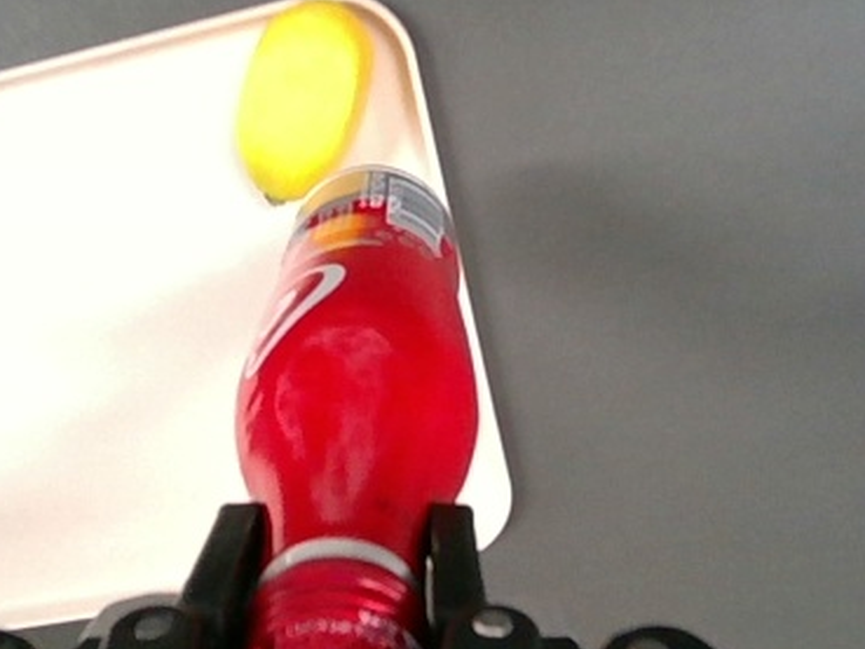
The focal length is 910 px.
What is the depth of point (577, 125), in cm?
39.5
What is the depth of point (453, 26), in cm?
39.2
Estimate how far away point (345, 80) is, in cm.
35.3
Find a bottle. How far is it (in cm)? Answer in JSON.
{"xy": [355, 397], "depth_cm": 15.7}
